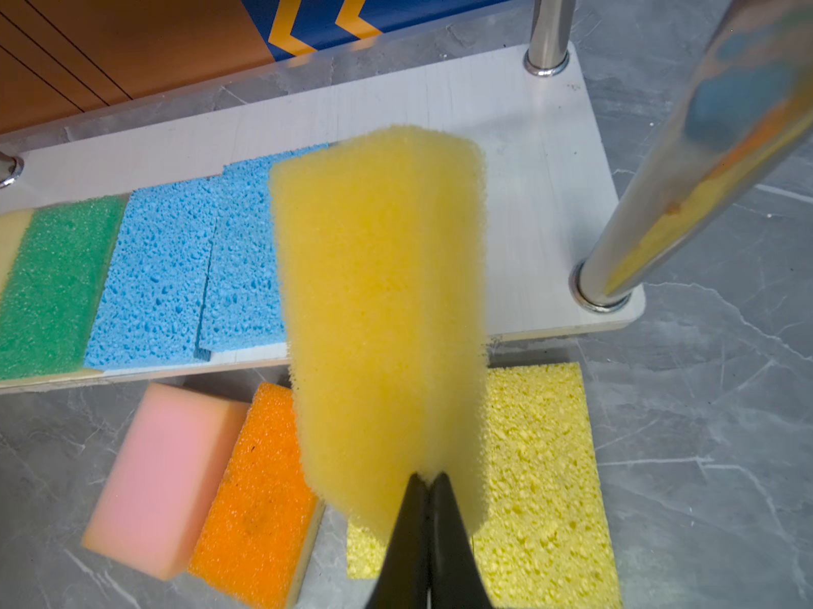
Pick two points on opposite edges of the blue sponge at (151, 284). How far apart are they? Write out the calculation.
True size ≈ 12.1 cm
Edges: (146, 365), (158, 186)
Size in pixels = √((158 - 146)² + (365 - 186)²) = 179 px
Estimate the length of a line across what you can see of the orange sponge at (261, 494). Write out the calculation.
True size ≈ 6.9 cm
Edges: (222, 480), (320, 516)
Size in pixels = √((320 - 222)² + (516 - 480)²) = 104 px
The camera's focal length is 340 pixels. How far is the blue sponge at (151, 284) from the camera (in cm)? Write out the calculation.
Distance from the camera = focal length · true size / size in pixels = 340 · 12.1 / 179 = 23.0 cm
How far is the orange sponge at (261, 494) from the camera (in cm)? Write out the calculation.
Distance from the camera = focal length · true size / size in pixels = 340 · 6.9 / 104 = 22.6 cm
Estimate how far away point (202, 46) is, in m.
0.397
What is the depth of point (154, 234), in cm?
23.0
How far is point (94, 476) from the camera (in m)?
0.266
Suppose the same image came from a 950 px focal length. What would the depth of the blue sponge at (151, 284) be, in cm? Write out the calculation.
Distance from the camera = focal length · true size / size in pixels = 950 · 12.1 / 179 = 64.2 cm
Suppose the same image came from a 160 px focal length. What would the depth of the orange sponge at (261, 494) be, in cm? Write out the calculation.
Distance from the camera = focal length · true size / size in pixels = 160 · 6.9 / 104 = 10.6 cm
